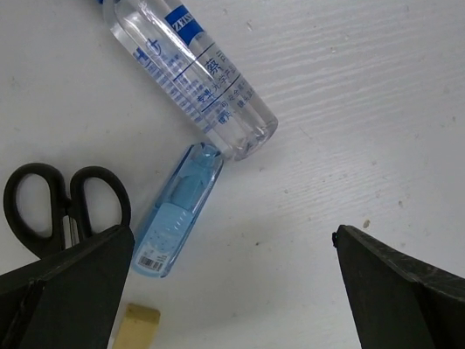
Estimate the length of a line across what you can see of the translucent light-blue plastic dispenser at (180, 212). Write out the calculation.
Physical span ≈ 2.3 cm
Endpoints: (157, 200), (195, 220)
Span in pixels = √((195 − 157)² + (220 − 200)²) = 43 px
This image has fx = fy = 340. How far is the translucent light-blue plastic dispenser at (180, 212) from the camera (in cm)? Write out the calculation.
Depth = focal length × physical span / span in pixels = 340 × 2.3 / 43 = 18.2 cm
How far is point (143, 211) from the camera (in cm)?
19.6
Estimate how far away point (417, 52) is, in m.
0.180
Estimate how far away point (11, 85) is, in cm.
16.4
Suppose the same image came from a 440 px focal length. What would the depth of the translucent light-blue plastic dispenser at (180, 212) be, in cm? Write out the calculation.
Depth = focal length × physical span / span in pixels = 440 × 2.3 / 43 = 23.5 cm
